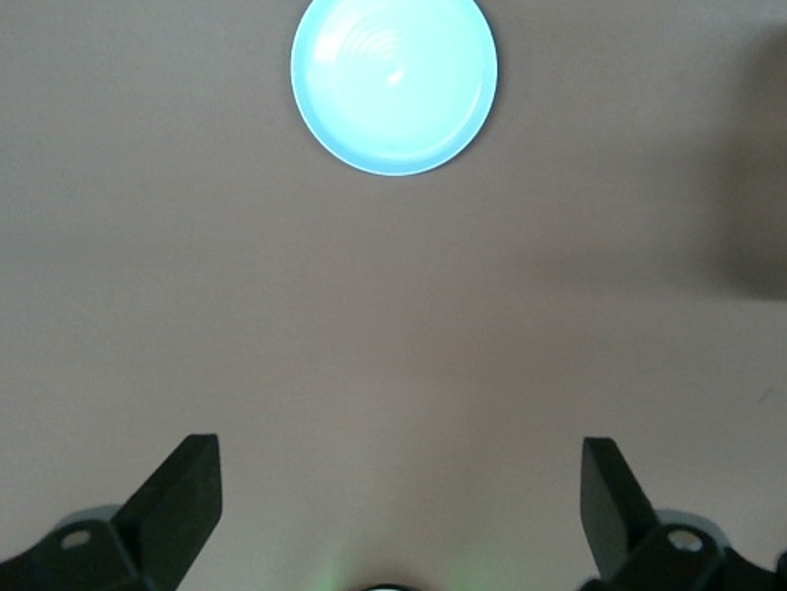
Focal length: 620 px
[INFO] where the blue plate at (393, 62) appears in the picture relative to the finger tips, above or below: Above.
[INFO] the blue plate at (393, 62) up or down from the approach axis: Up.
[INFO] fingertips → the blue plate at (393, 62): 45 cm.
